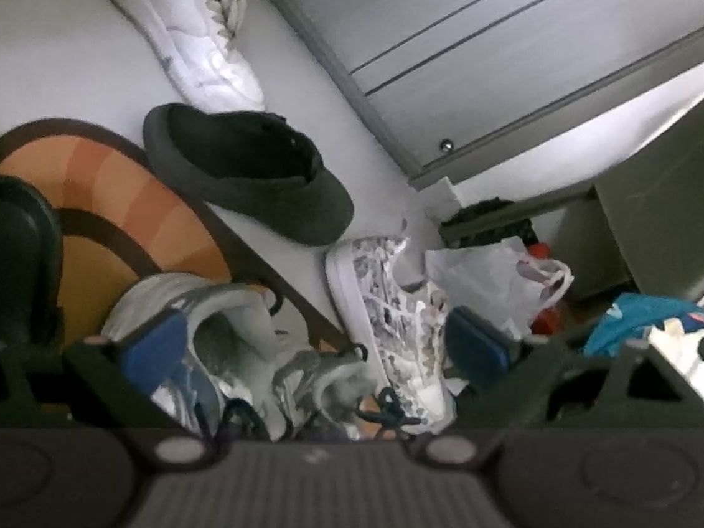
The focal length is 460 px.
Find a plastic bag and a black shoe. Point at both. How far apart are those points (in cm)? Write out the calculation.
Plastic bag: at (508, 287), depth ~ 75.0 cm
Black shoe: at (245, 163), depth ~ 46.3 cm
Difference in the image plane ~ 44.6 cm
Depth difference = 75.0 - 46.3 = 28.7 cm
Distance = sqrt(difference in the image plane**2 + depth difference**2) = sqrt(44.6**2 + 28.7**2) = 53.0 cm
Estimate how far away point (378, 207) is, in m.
0.80
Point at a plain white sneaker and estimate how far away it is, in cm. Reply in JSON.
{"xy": [187, 0], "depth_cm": 42.5}
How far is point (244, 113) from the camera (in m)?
0.46
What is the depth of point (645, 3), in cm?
64.5
